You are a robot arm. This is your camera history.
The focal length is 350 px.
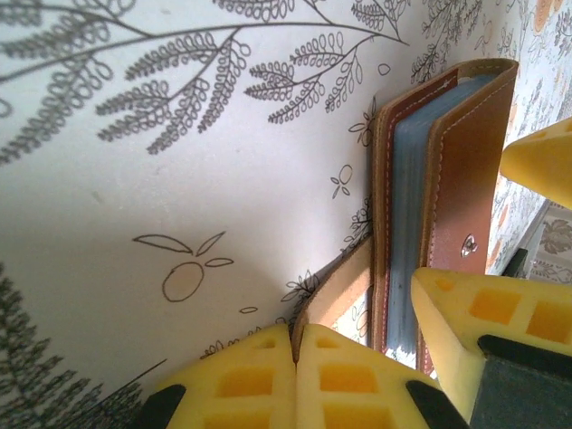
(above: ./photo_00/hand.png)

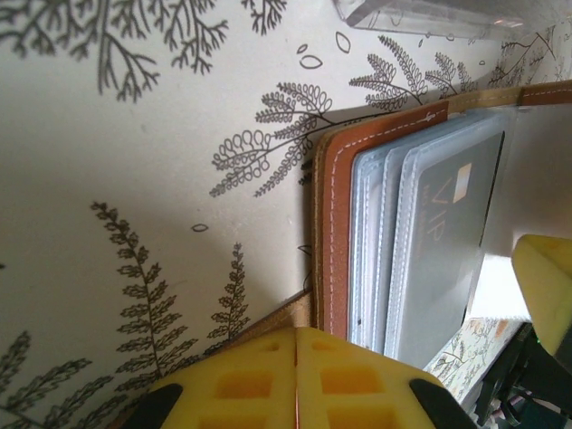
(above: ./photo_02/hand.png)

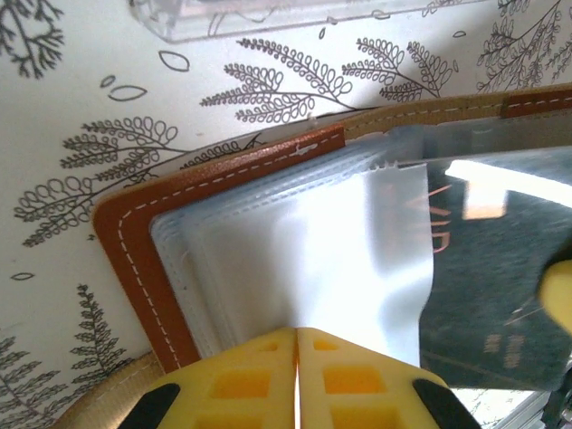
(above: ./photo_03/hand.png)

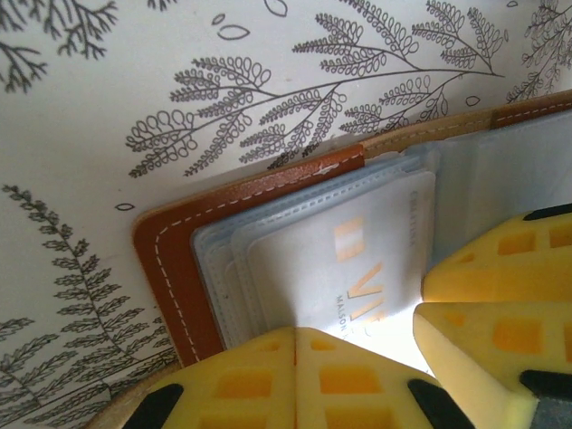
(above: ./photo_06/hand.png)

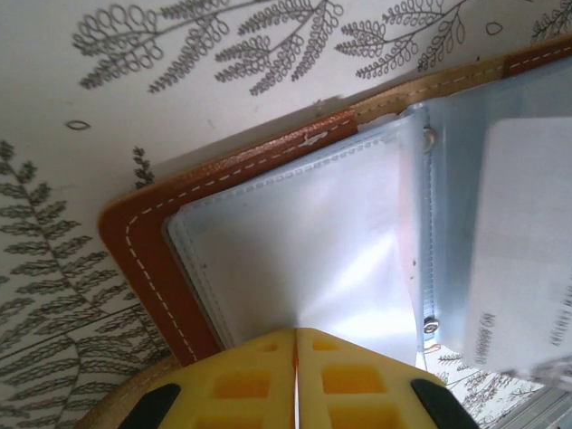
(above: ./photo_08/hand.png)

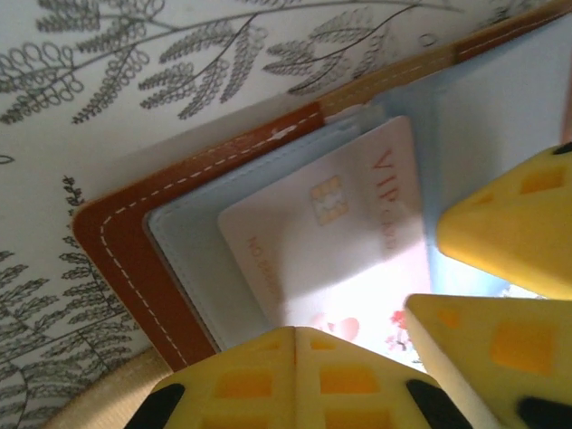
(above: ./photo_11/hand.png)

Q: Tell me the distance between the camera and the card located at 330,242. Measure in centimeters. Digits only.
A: 9.1
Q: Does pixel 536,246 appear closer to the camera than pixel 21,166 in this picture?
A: No
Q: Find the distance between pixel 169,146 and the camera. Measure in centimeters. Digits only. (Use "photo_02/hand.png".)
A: 5.7
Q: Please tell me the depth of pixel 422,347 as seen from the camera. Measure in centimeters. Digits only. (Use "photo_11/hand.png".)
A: 8.0
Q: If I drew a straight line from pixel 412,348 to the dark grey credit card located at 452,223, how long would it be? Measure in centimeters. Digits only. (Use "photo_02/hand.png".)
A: 4.6
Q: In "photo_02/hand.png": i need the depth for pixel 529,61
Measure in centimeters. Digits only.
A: 15.4
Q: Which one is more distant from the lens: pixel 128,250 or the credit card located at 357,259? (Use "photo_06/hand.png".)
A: credit card located at 357,259
